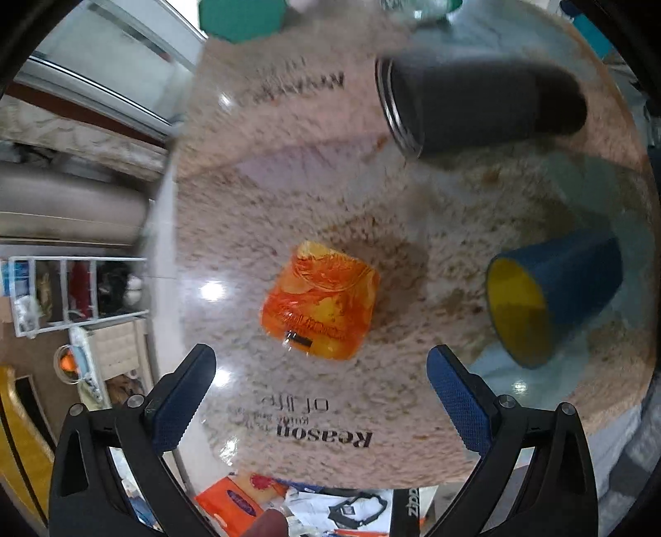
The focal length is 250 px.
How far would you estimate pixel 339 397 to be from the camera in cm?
19.0

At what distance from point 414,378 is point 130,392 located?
5.672ft

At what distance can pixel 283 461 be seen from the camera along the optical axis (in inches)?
8.09

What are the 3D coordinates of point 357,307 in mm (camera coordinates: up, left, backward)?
(-18, -18, -136)

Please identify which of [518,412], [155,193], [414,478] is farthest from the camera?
[155,193]

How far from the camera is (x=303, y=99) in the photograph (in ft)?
0.615

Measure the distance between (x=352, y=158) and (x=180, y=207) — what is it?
0.172m

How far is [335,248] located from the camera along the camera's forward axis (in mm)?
187

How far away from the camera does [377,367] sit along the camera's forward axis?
0.600 feet

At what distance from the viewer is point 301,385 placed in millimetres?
197

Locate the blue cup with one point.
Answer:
[556,300]

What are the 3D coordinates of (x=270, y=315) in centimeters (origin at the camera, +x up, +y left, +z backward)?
(-2.2, 3.0, -13.4)

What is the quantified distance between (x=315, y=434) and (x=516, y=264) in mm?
207

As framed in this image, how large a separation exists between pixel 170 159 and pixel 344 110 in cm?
141.7

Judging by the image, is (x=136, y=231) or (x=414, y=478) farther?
(x=136, y=231)

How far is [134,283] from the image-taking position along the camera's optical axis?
113.9 centimetres

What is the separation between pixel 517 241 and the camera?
15.5 cm

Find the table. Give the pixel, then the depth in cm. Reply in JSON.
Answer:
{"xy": [289, 198], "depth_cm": 19.3}
